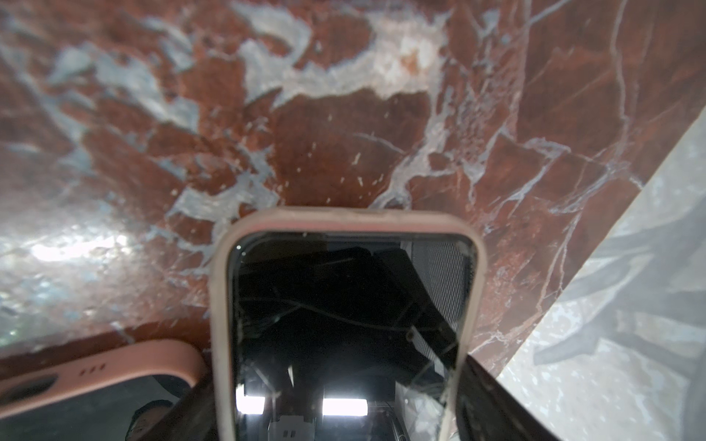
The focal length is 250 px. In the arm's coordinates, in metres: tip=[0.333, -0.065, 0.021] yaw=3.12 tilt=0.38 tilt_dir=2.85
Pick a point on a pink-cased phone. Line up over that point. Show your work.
Pink-cased phone: at (158, 357)
Going straight down, the gripper lands at: (346, 363)
Error right in the image ≈ -0.057 m
Error up in the image ≈ 0.023 m
Image right, in the arm's axes = (cos(yaw), sin(yaw)) = (cos(3.12), sin(3.12)) = (-1.000, 0.022)
Image up, in the arm's axes = (-sin(yaw), cos(yaw)) = (-0.022, -1.000)
Move = error right × image right + error up × image up = -0.057 × (-1.000, 0.022) + 0.023 × (-0.022, -1.000) = (0.056, -0.024) m
Goal = tip + move = (0.333, -0.065) + (0.056, -0.024) = (0.389, -0.089) m
Length of the move = √(0.056² + (-0.024)²) = 0.061 m
Lined up to begin with (within 0.02 m)? 0.061 ≥ 0.02, so no
